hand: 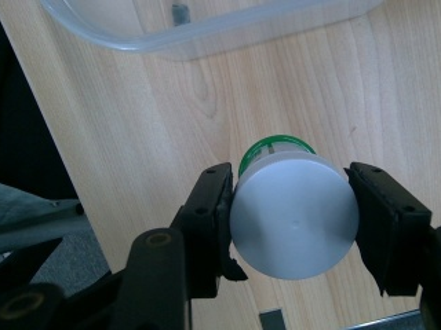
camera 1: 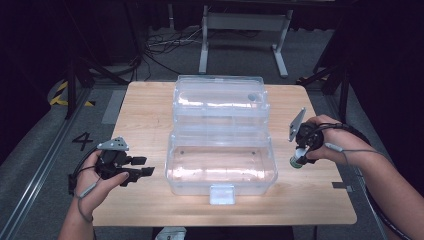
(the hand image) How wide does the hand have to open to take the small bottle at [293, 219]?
0.04 metres

